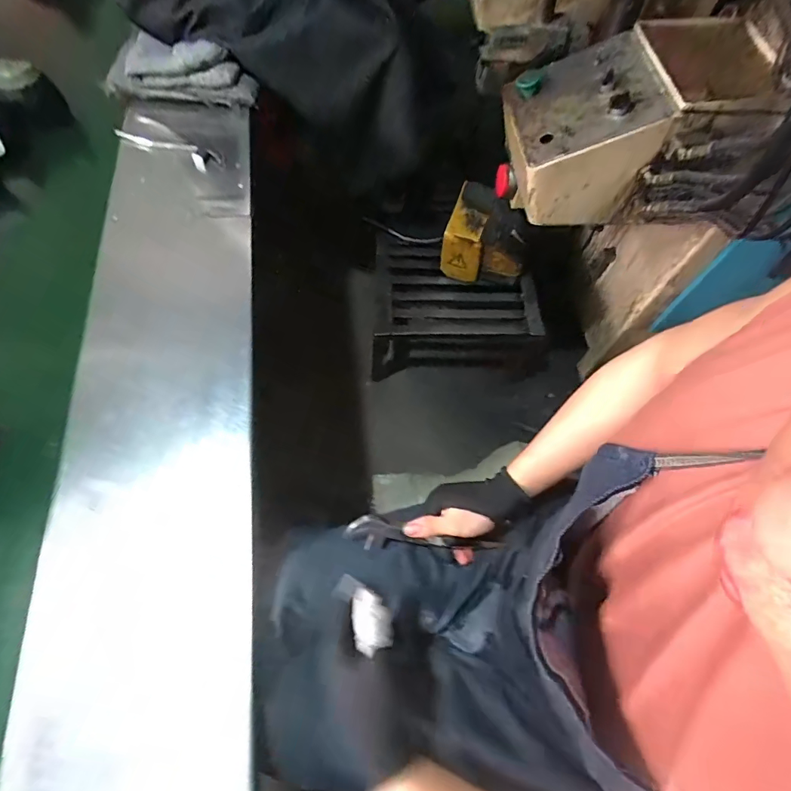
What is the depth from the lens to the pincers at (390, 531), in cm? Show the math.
Opposite edges: (345, 531), (497, 539)
True size across the line of sight ≈ 18.1 cm
Size in pixels = sqrt((497 - 345)^2 + (539 - 531)^2) = 152 px
Focal length ≈ 450 px
Distance = focal length * true size / size in pixels = 450 * 18.1 / 152 = 53.6 cm
